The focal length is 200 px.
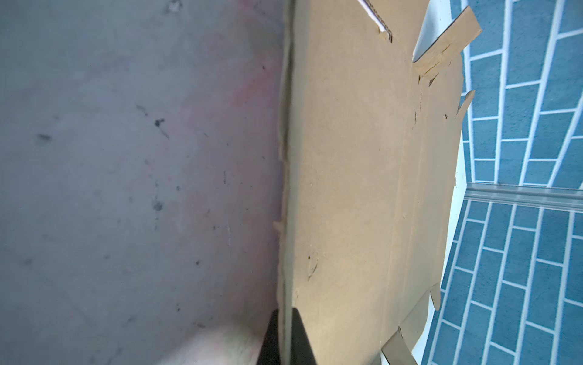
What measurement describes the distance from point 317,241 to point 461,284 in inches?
23.26

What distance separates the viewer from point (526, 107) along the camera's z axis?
341 mm

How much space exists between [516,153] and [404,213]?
16.50 inches

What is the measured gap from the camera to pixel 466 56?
1.048ft

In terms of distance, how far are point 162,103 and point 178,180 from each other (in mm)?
25

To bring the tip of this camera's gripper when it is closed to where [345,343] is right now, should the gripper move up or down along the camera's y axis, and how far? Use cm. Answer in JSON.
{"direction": "down", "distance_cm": 5.4}

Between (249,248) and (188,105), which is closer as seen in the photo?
(188,105)

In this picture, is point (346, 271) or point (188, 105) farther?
point (346, 271)

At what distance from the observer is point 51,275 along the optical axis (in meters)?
0.058

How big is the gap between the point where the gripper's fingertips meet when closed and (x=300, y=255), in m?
0.030

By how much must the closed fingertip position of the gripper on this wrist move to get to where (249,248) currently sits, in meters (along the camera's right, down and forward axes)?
(-0.016, -0.028, 0.007)

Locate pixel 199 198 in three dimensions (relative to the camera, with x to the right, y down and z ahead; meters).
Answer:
(-0.034, 0.000, 0.083)

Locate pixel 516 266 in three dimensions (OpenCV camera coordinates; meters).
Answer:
(0.524, 0.140, 0.457)

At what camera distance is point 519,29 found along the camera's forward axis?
27.0cm

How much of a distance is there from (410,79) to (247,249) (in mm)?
198

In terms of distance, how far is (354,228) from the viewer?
147mm

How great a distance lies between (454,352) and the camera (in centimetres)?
45.9

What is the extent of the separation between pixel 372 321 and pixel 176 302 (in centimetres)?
18.2

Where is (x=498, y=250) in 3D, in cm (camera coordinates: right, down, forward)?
(51.4, 11.2, 48.8)

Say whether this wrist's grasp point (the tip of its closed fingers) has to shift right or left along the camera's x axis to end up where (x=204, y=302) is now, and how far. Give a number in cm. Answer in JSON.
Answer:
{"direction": "left", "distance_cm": 3.4}

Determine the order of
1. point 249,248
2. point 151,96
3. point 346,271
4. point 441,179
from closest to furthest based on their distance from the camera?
point 151,96 → point 249,248 → point 346,271 → point 441,179

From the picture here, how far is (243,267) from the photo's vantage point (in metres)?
0.101

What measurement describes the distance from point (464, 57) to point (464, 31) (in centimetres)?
19.3

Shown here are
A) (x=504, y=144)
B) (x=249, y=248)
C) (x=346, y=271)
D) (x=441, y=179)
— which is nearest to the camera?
(x=249, y=248)

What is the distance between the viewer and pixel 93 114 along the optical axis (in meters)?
0.060

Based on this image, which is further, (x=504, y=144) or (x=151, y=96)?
(x=504, y=144)

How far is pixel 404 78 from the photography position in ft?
0.570
